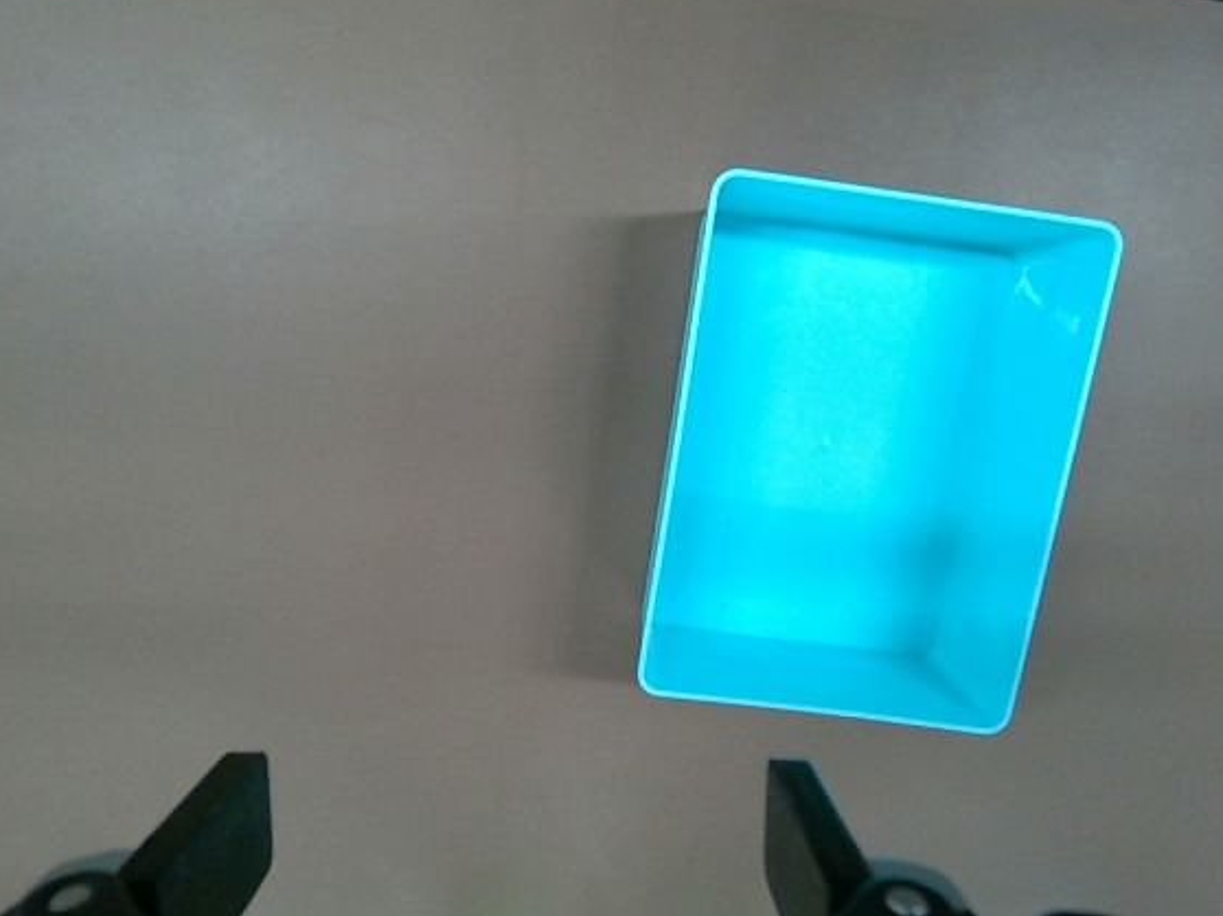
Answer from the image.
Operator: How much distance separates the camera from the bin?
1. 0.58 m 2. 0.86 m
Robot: 1. 0.58 m
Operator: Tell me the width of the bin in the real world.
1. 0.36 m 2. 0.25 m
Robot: 2. 0.25 m
